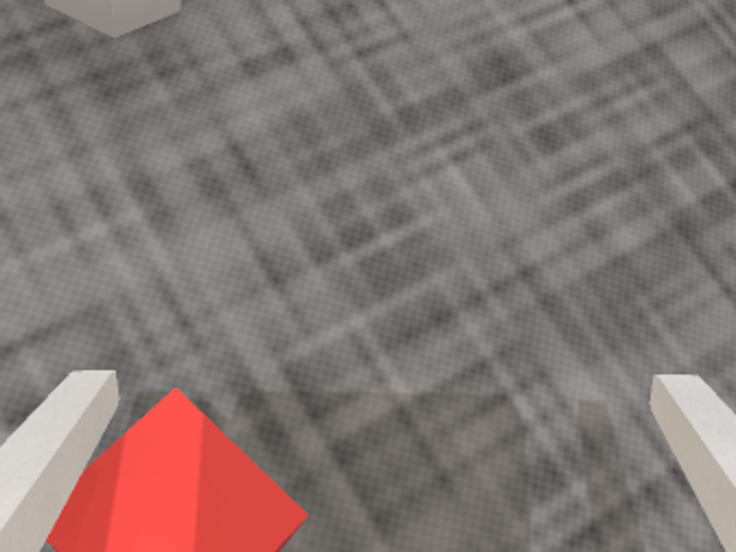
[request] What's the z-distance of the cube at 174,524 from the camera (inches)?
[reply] It's 5.5 in away.
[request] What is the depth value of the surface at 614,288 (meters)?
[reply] Around 0.214 m.
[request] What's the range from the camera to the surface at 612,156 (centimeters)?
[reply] It's roughly 23.0 cm from the lens.
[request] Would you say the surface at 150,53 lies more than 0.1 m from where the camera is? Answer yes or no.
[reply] Yes
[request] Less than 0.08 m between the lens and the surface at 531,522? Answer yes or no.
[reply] No
